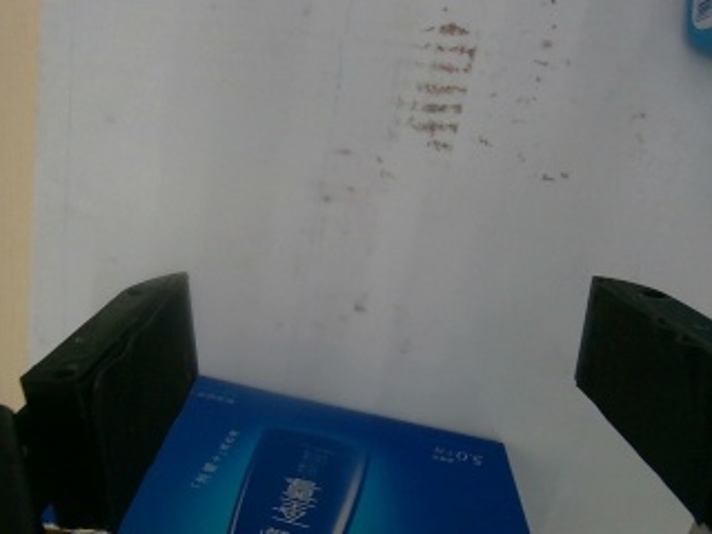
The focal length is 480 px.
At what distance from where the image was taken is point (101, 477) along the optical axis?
66 mm

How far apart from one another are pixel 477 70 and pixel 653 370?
0.249 m

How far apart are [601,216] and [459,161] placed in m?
0.093

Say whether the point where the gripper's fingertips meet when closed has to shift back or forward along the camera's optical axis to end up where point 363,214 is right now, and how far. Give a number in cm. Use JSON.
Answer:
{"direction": "forward", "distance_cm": 20.0}

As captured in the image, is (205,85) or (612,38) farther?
(205,85)

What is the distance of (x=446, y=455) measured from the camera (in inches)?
12.19

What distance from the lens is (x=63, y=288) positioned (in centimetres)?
35.1

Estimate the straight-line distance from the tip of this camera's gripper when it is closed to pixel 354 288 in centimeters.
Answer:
21.1

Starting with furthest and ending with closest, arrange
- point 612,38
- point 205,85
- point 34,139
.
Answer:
point 34,139 → point 205,85 → point 612,38

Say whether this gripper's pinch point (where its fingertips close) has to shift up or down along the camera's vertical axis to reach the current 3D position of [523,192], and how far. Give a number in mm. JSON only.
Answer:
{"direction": "up", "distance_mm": 53}

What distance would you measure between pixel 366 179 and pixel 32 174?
0.247 m

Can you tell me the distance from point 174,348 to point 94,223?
0.964 feet

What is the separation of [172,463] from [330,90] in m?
0.236

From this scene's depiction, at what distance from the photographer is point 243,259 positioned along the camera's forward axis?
32.9 centimetres

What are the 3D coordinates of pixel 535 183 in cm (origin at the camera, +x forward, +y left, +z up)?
(29.9, -10.9, 5.1)

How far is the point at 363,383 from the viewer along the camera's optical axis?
0.340 meters

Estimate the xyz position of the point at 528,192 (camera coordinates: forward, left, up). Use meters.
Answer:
(0.300, -0.105, 0.046)

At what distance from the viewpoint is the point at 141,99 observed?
0.313 m

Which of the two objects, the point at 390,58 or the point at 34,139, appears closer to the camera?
the point at 390,58

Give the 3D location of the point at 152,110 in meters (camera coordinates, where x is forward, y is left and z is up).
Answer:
(0.314, 0.135, 0.104)

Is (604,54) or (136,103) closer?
(604,54)

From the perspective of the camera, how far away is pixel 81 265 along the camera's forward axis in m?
0.345

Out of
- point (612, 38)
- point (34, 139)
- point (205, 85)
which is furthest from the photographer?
point (34, 139)

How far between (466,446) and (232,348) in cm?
17.5

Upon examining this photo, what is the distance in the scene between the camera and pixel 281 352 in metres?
0.342

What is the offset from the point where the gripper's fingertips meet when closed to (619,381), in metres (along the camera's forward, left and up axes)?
(-0.026, -0.042, -0.013)

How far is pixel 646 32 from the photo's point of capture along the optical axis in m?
0.275
